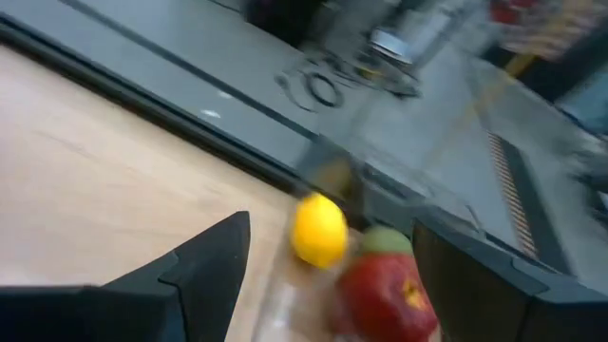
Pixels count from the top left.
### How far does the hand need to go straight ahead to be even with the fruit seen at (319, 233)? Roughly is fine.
Around 0.13m to go.

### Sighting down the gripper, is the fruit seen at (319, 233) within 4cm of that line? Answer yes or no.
No

